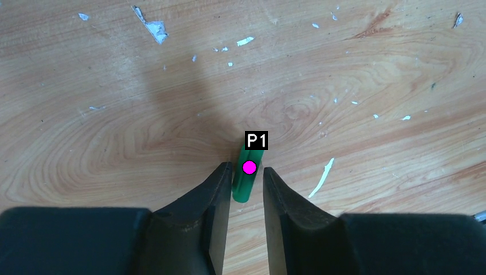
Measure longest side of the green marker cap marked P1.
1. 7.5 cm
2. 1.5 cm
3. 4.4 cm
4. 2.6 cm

3

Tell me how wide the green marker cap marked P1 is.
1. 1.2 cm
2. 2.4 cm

1

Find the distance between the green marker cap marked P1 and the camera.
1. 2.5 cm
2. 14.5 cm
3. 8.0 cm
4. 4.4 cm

2

